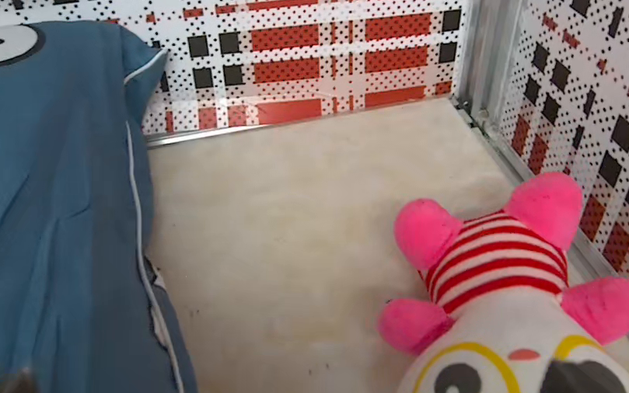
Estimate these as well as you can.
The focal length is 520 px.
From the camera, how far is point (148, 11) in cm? Approx. 44.6 cm.
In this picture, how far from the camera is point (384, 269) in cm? Approx. 39.5 cm.
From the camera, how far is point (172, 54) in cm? Approx. 47.7 cm.
